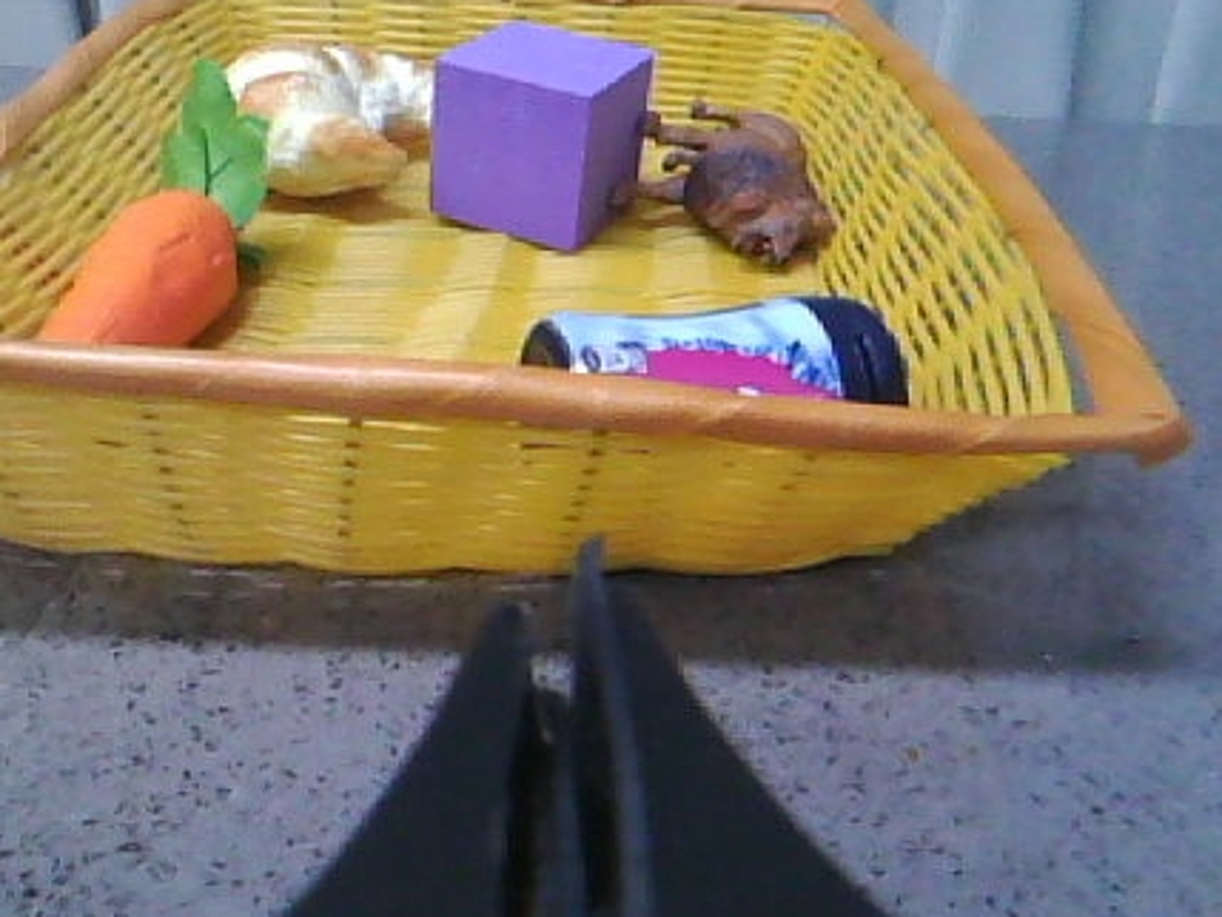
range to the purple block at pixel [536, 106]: 469 mm
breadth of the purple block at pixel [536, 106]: 76 mm
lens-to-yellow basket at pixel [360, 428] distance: 255 mm
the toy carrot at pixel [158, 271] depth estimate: 378 mm
